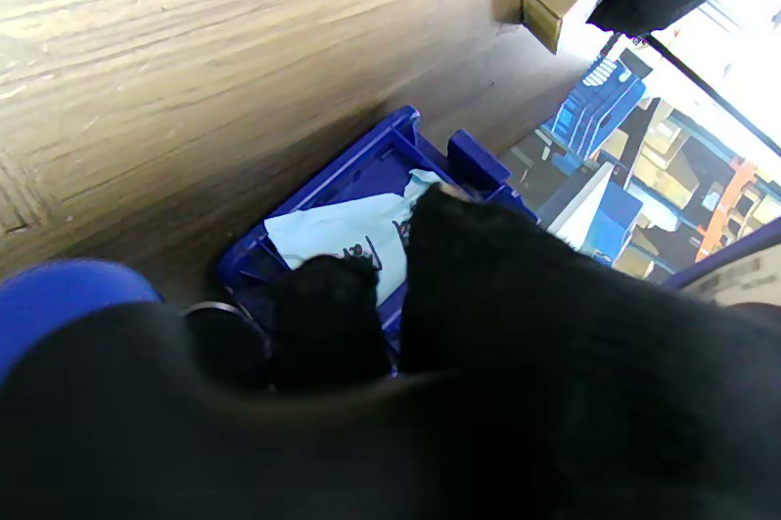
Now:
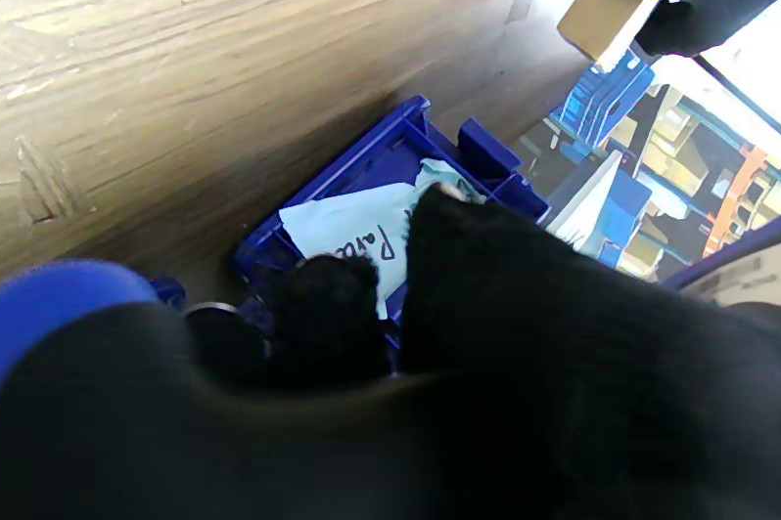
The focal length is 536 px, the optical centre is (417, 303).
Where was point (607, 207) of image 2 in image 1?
[597, 219]
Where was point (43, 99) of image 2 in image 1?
[15, 105]
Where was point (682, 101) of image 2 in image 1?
[673, 114]
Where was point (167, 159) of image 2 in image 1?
[148, 168]
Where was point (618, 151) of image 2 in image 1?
[609, 164]
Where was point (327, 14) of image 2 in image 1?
[313, 23]
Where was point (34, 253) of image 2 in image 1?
[7, 263]
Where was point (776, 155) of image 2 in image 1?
[766, 169]
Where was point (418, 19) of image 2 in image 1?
[407, 29]
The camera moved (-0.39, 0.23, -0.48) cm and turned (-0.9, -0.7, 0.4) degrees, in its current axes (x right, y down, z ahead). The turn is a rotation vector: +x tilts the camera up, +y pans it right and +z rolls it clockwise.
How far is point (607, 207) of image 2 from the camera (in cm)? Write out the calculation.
Same point in image 1: (597, 219)
Lens distortion: small
Without the rotation = (597, 219) rotated by (0.9, 0.7, -0.4) degrees = (604, 209)
Shift in x = 604 - 607 = -3 px, too small to triangulate
Depth by eye ≈ 97.3 cm
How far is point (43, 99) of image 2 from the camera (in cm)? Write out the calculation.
Same point in image 1: (15, 105)
Lens distortion: small
Without the rotation = (15, 105) rotated by (0.9, 0.7, -0.4) degrees = (21, 100)
Shift in x = 21 - 43 = -22 px
Pixels from centre = 21 - 417 = -396 px
Depth = (focal length · move right - pixels from centre · move ahead) / shift = (536 · (-0.39) - (-396) · (-0.48)) / (-22) = (-209.04 - 190.08) / (-22) = -399.12 / (-22) = 18.1 cm
